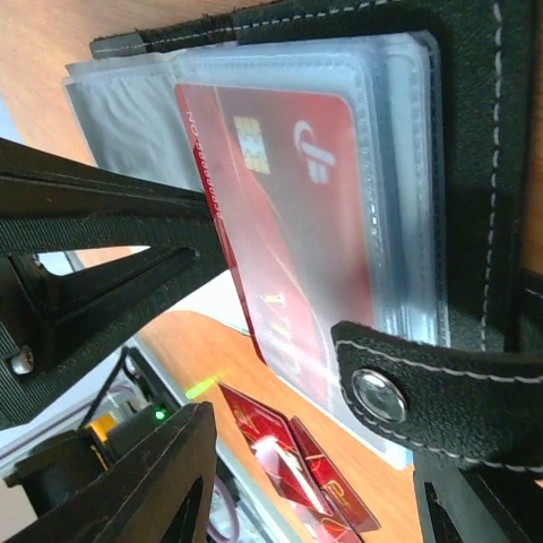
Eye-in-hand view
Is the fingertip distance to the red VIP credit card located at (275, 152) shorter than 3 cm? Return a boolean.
false
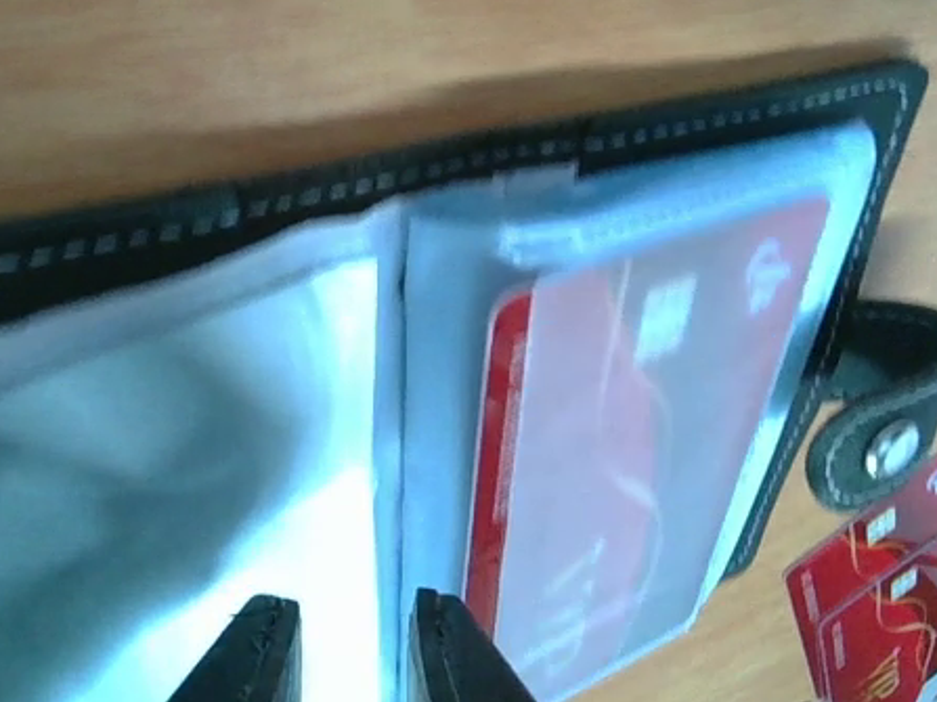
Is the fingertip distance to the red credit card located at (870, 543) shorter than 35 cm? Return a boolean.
true
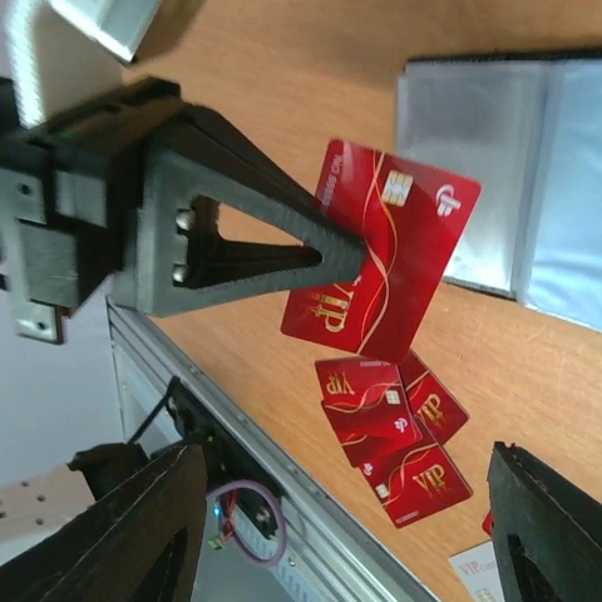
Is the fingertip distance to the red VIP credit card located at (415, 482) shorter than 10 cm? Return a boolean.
false
